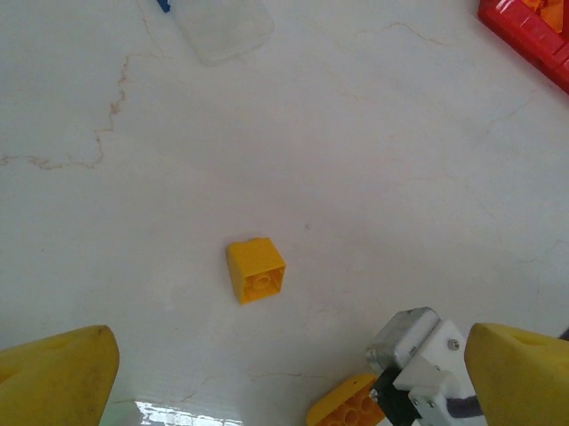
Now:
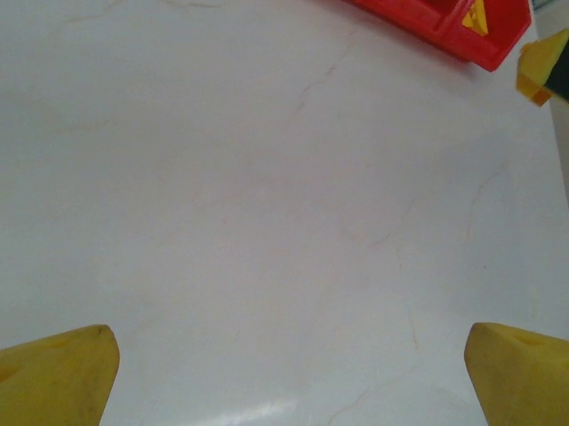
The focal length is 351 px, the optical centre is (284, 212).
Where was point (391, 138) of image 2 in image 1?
[550, 183]
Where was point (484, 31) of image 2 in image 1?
out of view
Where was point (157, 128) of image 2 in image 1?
[394, 113]
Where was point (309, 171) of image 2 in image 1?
[483, 183]
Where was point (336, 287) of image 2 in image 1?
[484, 281]
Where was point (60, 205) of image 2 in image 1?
[332, 140]
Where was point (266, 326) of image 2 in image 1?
[430, 284]
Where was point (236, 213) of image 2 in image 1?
[428, 191]
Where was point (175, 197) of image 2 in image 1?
[394, 163]
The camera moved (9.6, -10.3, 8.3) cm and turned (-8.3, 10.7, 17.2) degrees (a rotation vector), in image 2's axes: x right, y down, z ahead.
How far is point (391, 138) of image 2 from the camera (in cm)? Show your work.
Match in image 1: (550, 183)
Lens distortion: small
With the camera's turn undone = (550, 183) rotated by (8.3, -10.7, -17.2) degrees = (441, 74)
Parallax in y = 74 - 138 = -64 px
Pixels from centre = 74 - 212 = -138 px
Depth = (focal length * move down - pixels from centre * move ahead) / parallax = (351 * (-10.3) - (-138) * 8.3) / (-64) = (-3615.3 - (-1145.4)) / (-64) = -2469.9 / (-64) = 38.6 cm
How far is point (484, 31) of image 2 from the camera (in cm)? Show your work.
Match in image 1: out of view, so can't triangulate
Depth ~ 46.6 cm
